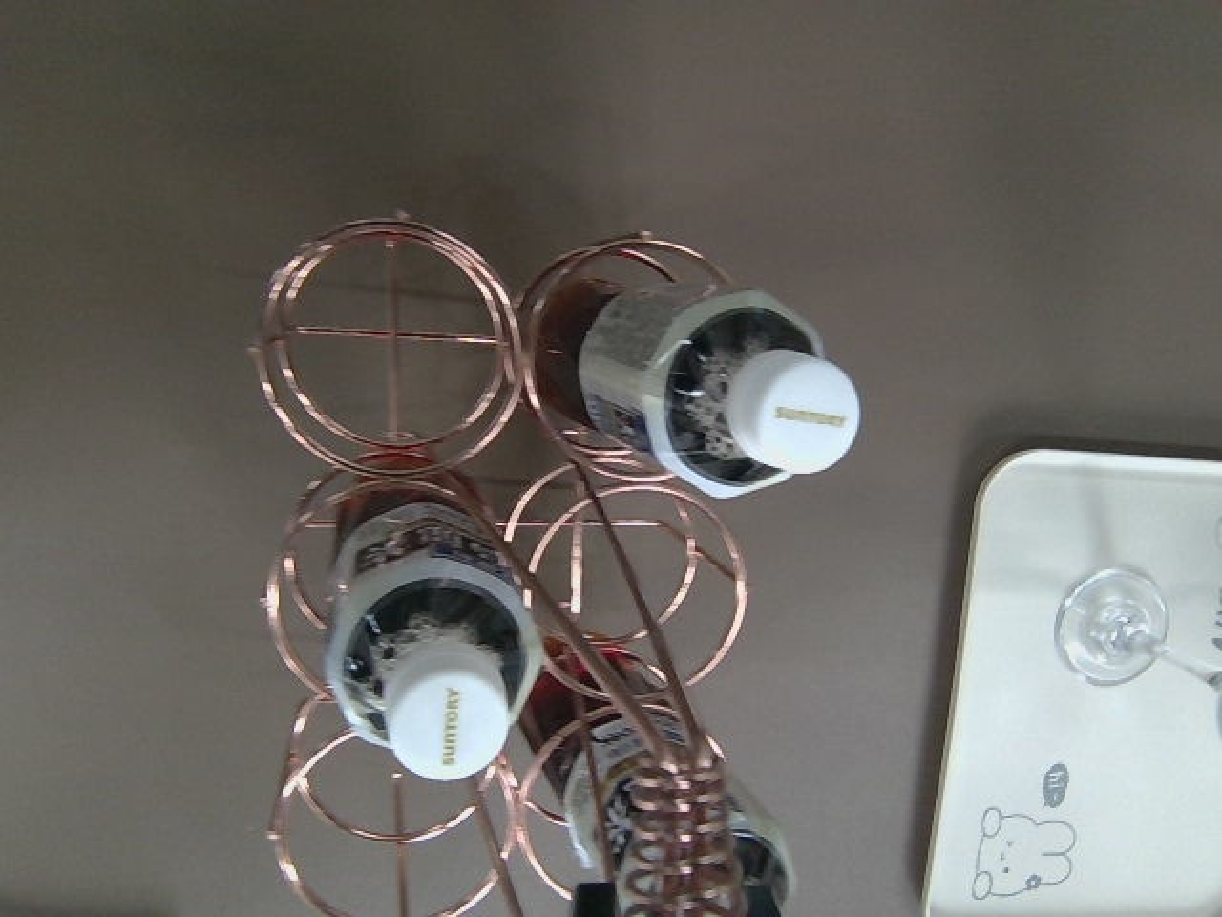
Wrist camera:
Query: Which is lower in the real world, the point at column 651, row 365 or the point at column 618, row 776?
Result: The point at column 618, row 776
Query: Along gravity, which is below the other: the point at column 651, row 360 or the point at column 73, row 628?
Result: The point at column 73, row 628
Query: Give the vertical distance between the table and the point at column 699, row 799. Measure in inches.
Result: 8.3 in
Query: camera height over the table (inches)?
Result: 18.1 in
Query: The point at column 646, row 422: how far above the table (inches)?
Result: 6.8 in
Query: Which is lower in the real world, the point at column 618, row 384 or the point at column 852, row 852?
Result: The point at column 852, row 852
